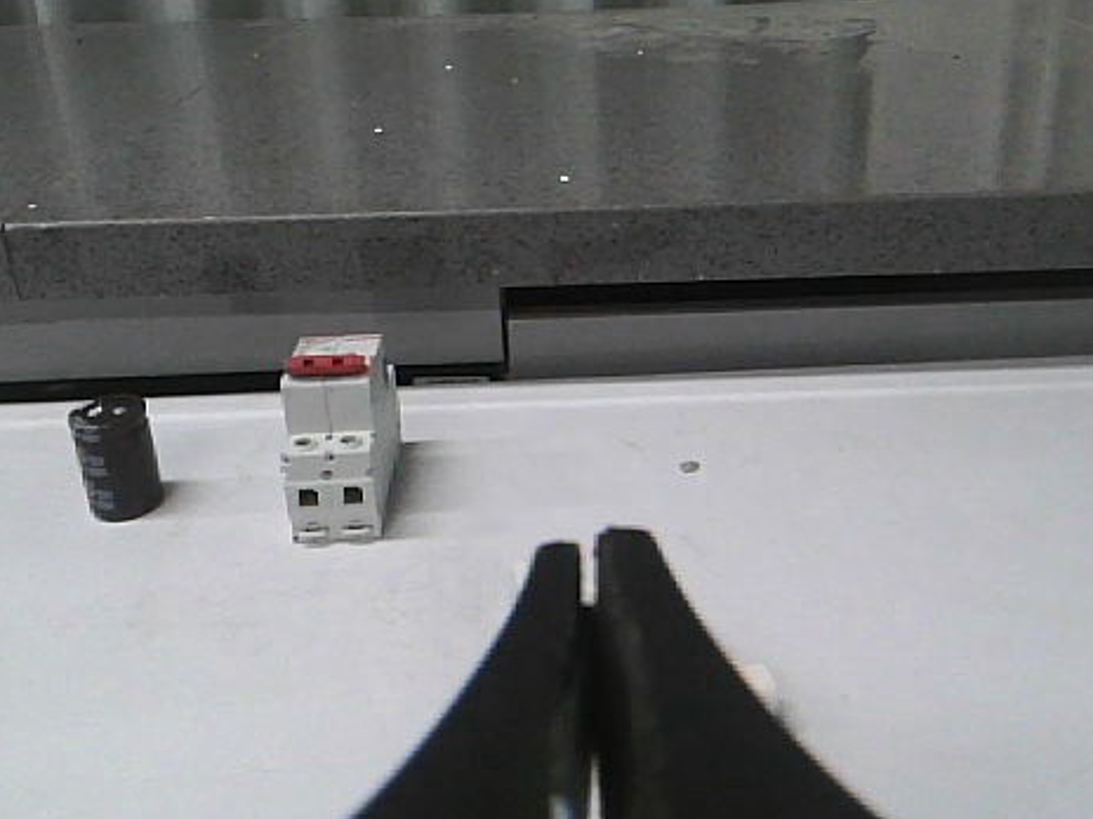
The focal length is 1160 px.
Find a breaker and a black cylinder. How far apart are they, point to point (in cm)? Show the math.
Breaker: pixel (340, 455), depth ~ 45.3 cm
Black cylinder: pixel (109, 429), depth ~ 46.9 cm
Difference across the image ~ 9.6 cm
Depth difference = 46.9 - 45.3 = 1.6 cm
Distance = sqrt(difference across the image**2 + depth difference**2) = sqrt(9.6**2 + 1.6**2) = 9.7 cm
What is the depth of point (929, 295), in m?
0.59
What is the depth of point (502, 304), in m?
0.59
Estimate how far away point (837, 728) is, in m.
0.37
